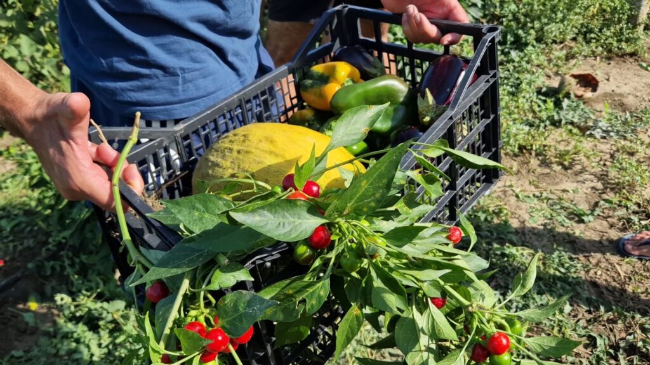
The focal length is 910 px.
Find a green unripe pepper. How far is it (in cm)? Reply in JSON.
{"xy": [379, 97], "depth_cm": 129.8}
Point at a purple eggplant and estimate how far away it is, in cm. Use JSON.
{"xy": [440, 86], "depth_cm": 126.1}
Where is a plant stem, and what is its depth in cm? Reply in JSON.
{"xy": [119, 198], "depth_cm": 101.7}
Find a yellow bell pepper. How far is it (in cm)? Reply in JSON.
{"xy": [326, 82], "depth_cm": 133.2}
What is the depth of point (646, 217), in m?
1.685
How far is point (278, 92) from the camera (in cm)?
138.8
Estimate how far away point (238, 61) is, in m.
1.389
